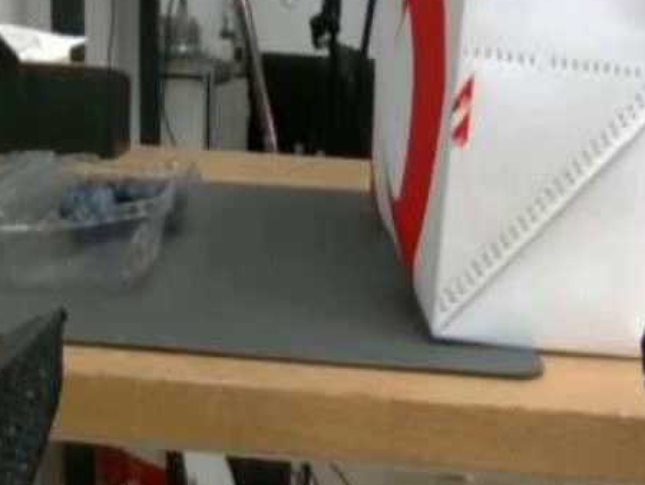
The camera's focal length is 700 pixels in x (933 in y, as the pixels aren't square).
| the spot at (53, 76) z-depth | 77.4 cm |
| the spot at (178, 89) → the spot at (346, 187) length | 139.6 cm |
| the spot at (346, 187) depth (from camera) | 74.0 cm |
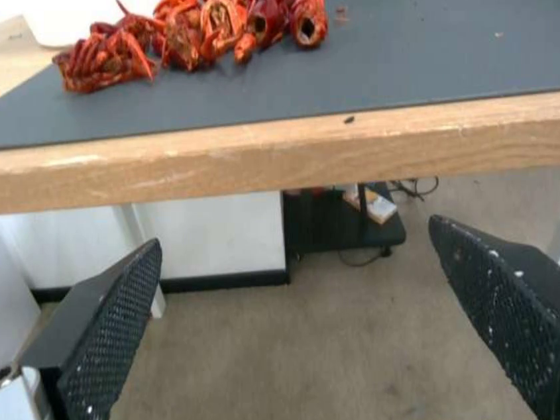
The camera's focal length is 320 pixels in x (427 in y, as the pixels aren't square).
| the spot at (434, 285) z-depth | 113.3 cm |
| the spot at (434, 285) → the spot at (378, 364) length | 34.1 cm |
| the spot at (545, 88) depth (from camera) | 17.2 cm |
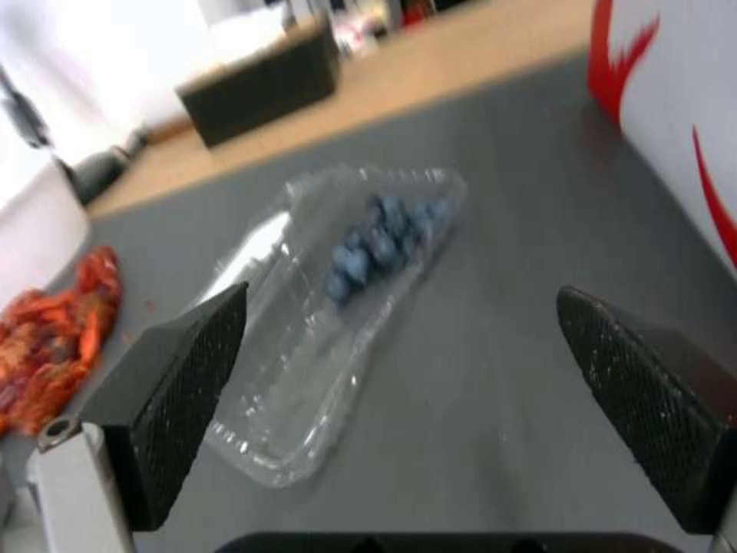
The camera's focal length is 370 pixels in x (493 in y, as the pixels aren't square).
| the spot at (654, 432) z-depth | 8.2 cm |
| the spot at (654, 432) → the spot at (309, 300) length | 26.5 cm |
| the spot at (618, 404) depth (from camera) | 9.4 cm |
